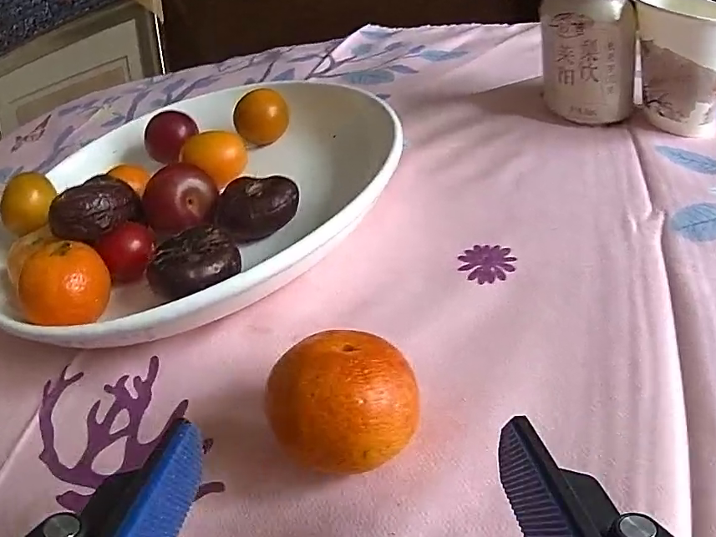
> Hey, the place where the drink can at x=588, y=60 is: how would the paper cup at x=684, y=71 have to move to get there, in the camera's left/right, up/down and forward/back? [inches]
2.1 left / 0.4 up / 1.1 forward
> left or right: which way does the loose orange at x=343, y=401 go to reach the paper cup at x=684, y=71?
right
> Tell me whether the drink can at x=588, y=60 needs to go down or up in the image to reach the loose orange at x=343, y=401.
down
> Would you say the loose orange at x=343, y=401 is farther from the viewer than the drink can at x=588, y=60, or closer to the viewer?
closer
